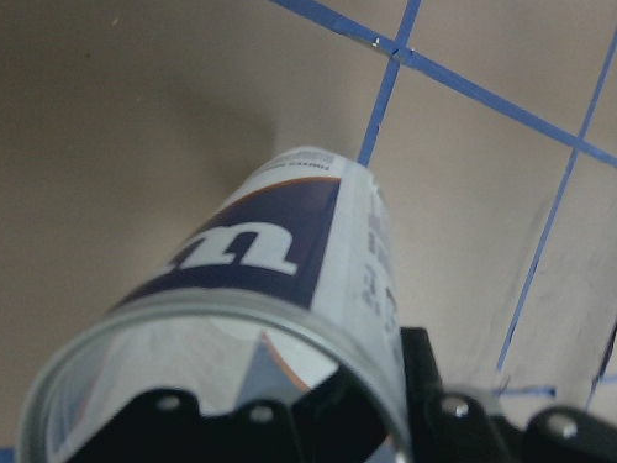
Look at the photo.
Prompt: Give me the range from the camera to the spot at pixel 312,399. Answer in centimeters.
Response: 12.1 cm

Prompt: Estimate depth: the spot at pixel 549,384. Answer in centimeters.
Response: 58.5 cm

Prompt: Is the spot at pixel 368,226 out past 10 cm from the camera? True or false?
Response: true

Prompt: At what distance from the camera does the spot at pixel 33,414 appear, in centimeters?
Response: 14.2 cm

